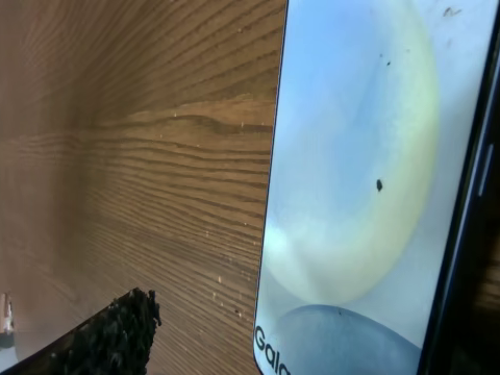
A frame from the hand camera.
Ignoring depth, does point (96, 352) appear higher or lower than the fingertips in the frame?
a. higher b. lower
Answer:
b.
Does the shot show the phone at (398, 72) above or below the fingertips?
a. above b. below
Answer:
a.
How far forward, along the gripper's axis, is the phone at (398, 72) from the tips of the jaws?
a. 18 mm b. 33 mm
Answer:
a.
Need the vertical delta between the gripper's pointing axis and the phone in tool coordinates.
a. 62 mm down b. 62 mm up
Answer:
b.
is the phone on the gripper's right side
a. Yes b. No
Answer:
a.
